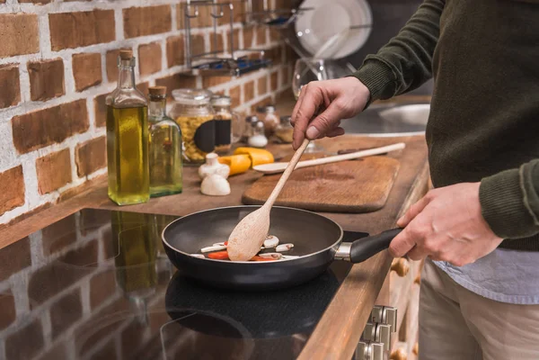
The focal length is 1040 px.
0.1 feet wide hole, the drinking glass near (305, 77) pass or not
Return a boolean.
False
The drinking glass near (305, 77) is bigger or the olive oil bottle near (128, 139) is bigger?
The olive oil bottle.
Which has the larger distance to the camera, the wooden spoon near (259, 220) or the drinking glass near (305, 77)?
The drinking glass.
